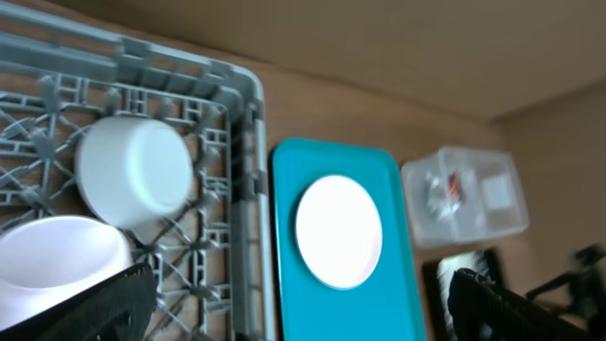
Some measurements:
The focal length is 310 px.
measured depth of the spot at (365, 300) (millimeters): 539
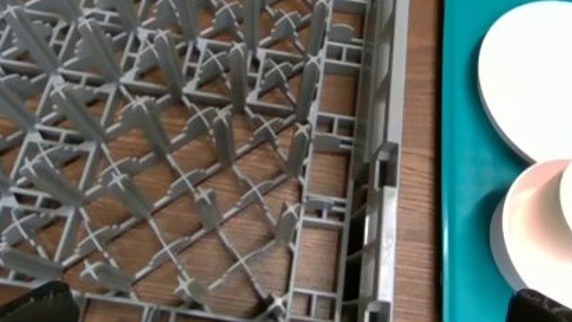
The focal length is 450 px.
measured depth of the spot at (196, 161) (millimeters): 366
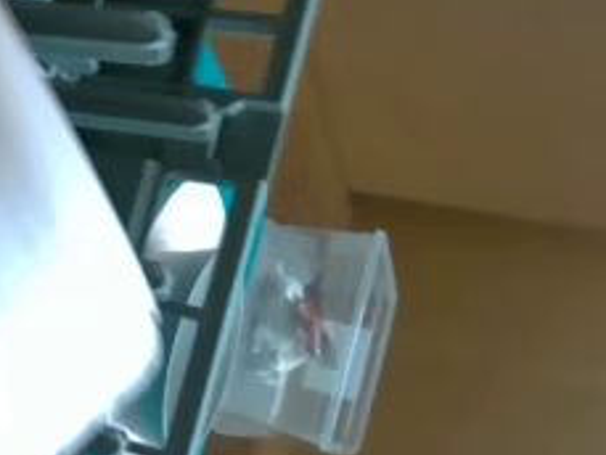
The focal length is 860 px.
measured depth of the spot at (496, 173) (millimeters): 1100
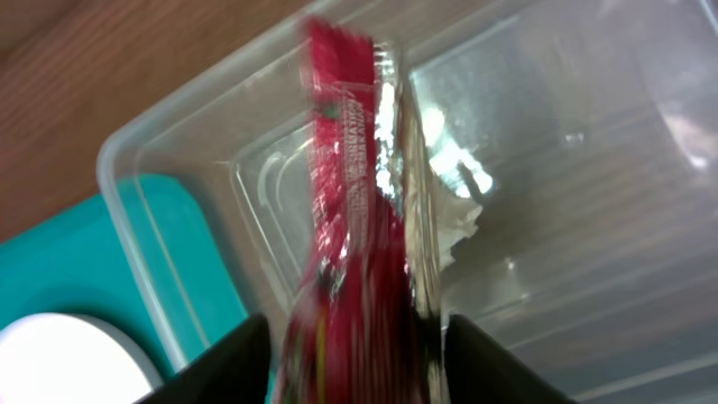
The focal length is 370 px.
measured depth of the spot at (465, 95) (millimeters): 225
